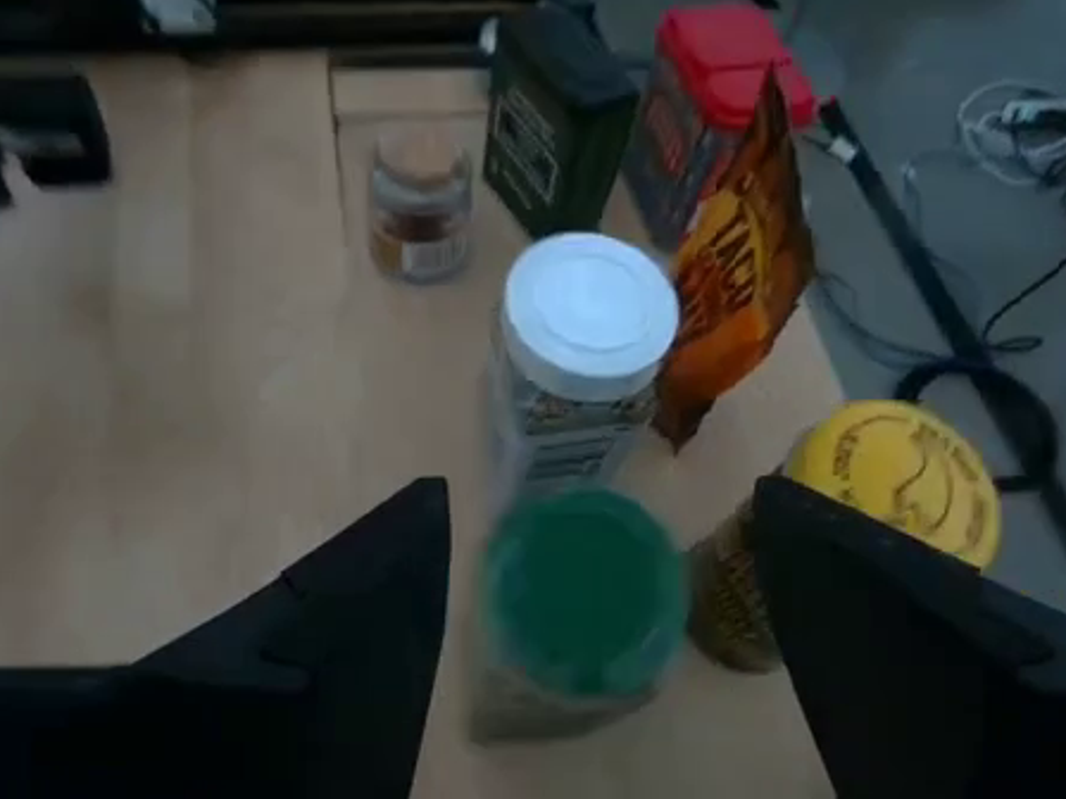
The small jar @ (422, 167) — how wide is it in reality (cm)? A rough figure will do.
Maybe 4 centimetres.
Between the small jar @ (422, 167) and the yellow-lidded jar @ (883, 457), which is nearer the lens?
The yellow-lidded jar is nearer the lens.
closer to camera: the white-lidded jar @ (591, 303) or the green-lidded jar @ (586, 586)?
Looks like the green-lidded jar.
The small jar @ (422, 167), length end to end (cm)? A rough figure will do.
About 6 centimetres.
